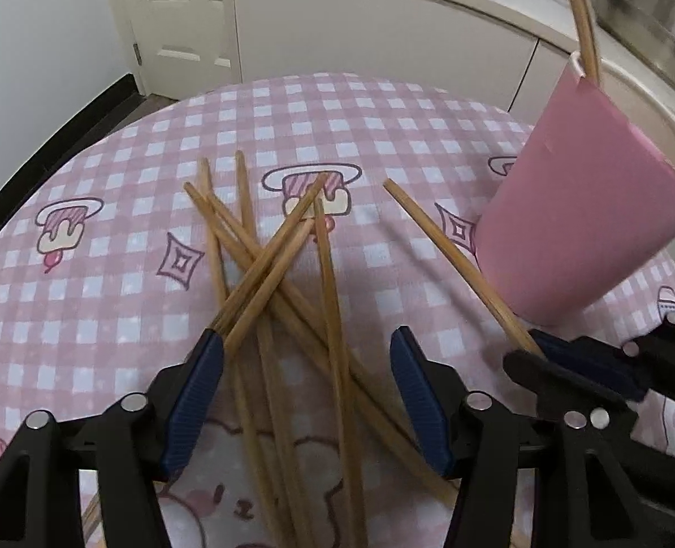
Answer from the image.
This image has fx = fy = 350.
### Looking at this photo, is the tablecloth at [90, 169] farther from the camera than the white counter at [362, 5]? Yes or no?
no

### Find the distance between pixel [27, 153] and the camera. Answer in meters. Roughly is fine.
0.92 meters

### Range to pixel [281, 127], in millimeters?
206 millimeters

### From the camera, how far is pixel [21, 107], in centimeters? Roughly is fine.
78 centimeters

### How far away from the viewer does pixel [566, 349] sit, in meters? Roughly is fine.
0.11 meters

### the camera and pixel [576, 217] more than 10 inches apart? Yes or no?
no

